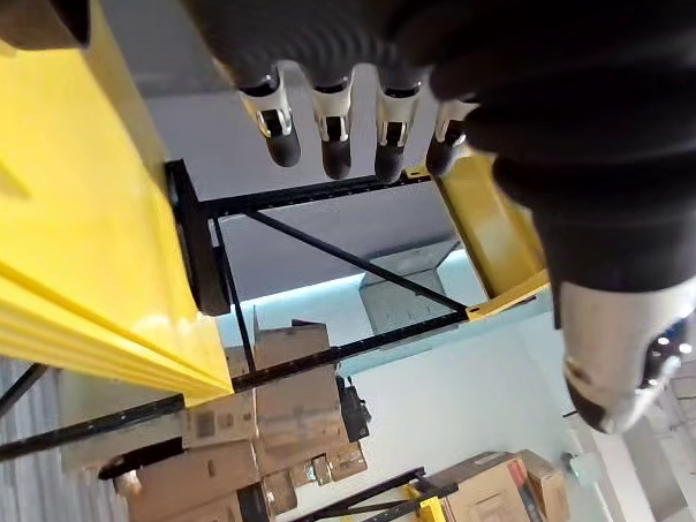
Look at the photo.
| the spot at pixel <656, 218> camera depth | 10cm |
| measured depth of the spot at pixel <675, 266> | 12cm |
| the spot at pixel <407, 69> / the spot at pixel <30, 285> distance | 19cm |
| closest between the spot at pixel <36, 505> and the spot at pixel <572, 151> | the spot at pixel <572, 151> |
| the spot at pixel <407, 69> distance to camera | 15cm |
